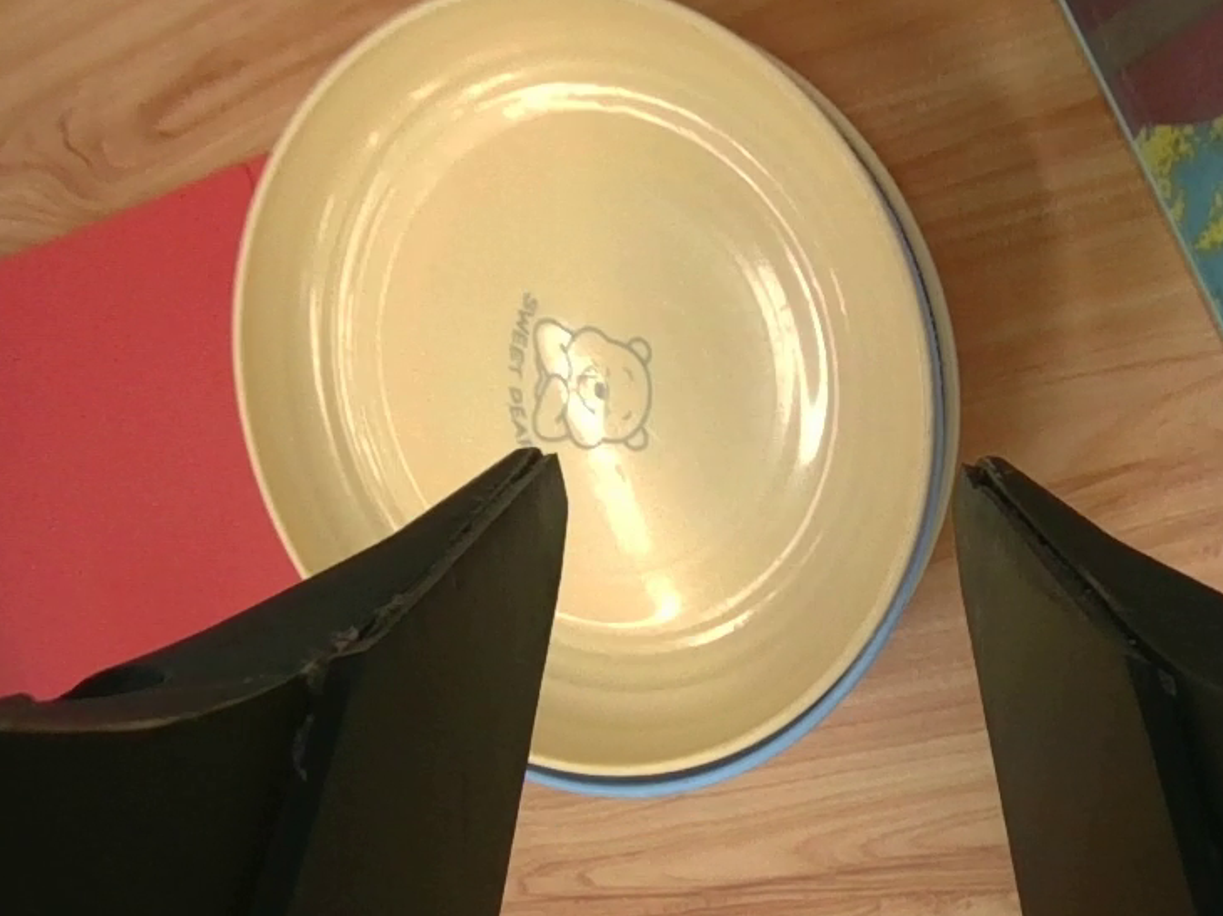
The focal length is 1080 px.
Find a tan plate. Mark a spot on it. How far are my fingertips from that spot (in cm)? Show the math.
Where the fingertips would meet: at (750, 476), depth ≈ 14.9 cm
Tan plate: at (578, 265), depth ≈ 28.4 cm
Forward = object depth - fingertip depth = 28.4 - 14.9 = 13.5 cm
Right of the fingertips ≈ -4.6 cm
Down from the fingertips ≈ -4.0 cm
Straight-line distance = √(forward² + right² + down²) = √(13.5² + (-4.6)² + (-4.0)²) = 14.8 cm
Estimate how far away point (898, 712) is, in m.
0.30
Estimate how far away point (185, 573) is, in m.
0.38
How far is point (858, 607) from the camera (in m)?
0.25
